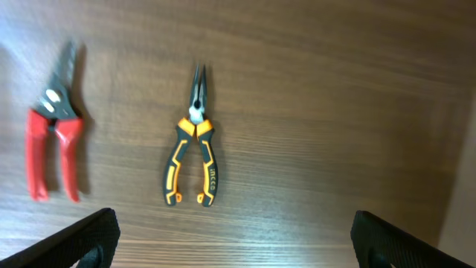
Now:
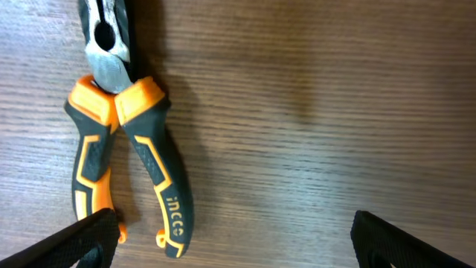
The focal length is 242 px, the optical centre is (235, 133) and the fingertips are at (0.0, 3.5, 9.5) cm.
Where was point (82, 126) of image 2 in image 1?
[181, 135]
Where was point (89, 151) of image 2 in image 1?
[181, 147]
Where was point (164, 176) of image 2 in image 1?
[210, 159]
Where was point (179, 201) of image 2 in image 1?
[215, 171]
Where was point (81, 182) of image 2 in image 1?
[174, 161]
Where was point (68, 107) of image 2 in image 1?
[177, 127]
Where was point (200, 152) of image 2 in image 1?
[221, 154]
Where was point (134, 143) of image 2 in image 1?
[201, 144]
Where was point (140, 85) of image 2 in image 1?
[206, 121]
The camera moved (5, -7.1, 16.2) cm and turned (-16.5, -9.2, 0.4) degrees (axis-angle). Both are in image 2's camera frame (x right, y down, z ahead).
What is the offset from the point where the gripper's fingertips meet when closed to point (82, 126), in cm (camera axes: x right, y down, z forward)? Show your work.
In image 1: (181, 135)
Lens distortion: small
Without the rotation = (181, 135) rotated by (16.5, 9.2, -0.4) degrees = (219, 64)
Disparity in x = 219 − 82 = 137 px
Pixels from centre = 219 − 235 = -16 px
Depth = (focal length × move right − pixels from centre × move ahead) ÷ disparity = (242 × 5 − (-16) × 16.2) ÷ 137 = (1210 − (-259.2)) ÷ 137 = 1469.2 ÷ 137 = 10.7 cm
Right of the camera = (x − centre x) × depth ÷ focal length = (82 − 235) × 10.7 ÷ 242 = -6.8 cm
Down from the camera = (y − centre y) × depth ÷ focal length = (126 − 133) × 10.7 ÷ 242 = -0.3 cm
From the fingertips = (right, down, depth) − fingertips = (-6.8, -0.3, 10.7) − (0.0, 3.5, 9.5) = (-6.8, -3.8, 1.2) cm
Would closing now pinch that exact spot? no
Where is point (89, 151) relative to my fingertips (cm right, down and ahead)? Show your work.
In image 1: (181, 147)
Lens distortion: small
Without the rotation = (181, 147) rotated by (16.5, 9.2, -0.4) degrees = (220, 77)
Disparity in x = 220 − 89 = 131 px
Pixels from centre = 220 − 235 = -15 px
Depth = (focal length × move right − pixels from centre × move ahead) ÷ disparity = (242 × 5 − (-15) × 16.2) ÷ 131 = (1210 − (-243)) ÷ 131 = 1453 ÷ 131 = 11.1 cm
Right of the camera = (x − centre x) × depth ÷ focal length = (89 − 235) × 11.1 ÷ 242 = -6.7 cm
Down from the camera = (y − centre y) × depth ÷ focal length = (151 − 133) × 11.1 ÷ 242 = 0.8 cm
From the fingertips = (right, down, depth) − fingertips = (-6.7, 0.8, 11.1) − (0.0, 3.5, 9.5) = (-6.7, -2.7, 1.6) cm
Would closing now pinch that exact spot? no
